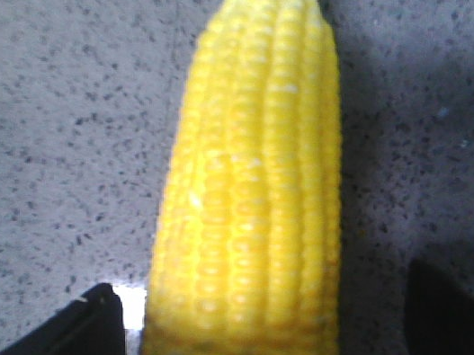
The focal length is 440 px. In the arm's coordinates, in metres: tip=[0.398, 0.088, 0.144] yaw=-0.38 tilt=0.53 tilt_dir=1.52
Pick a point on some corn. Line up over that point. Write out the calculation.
Corn: pixel (240, 338)
Going straight down, the gripper lands at: (270, 312)
Error right in the picture ≈ -0.003 m
Error up in the picture ≈ -0.002 m
Picture right, in the arm's axes = (cos(yaw), sin(yaw)) = (cos(-0.38), sin(-0.38)) = (0.929, -0.371)
Picture up, in the arm's axes = (-sin(yaw), cos(yaw)) = (0.371, 0.929)
Move = error right × picture right + error up × picture up = -0.003 × (0.929, -0.371) + (-0.002) × (0.371, 0.929) = (-0.004, -0.001) m
Goal = tip + move = (0.398, 0.088) + (-0.004, -0.001) = (0.394, 0.087) m
Length of the move = √((-0.004)² + (-0.001)²) = 0.004 m
Lined up to begin with (within 0.02 m)? 0.004 < 0.02, so yes
